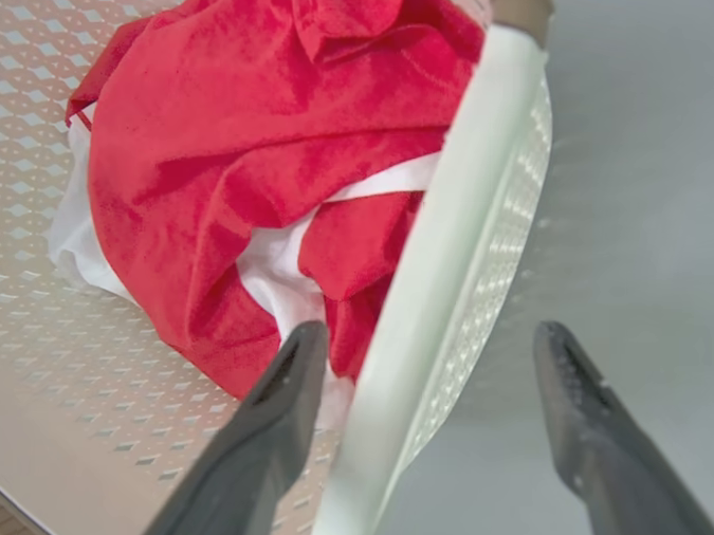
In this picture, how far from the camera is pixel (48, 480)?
It's 19.6 centimeters away.
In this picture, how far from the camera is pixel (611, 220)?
It's 23.3 centimeters away.
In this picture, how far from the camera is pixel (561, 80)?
It's 24.4 centimeters away.
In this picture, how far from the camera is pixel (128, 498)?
It's 19.5 centimeters away.
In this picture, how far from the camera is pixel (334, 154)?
It's 23.0 centimeters away.
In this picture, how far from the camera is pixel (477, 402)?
It's 25.9 centimeters away.
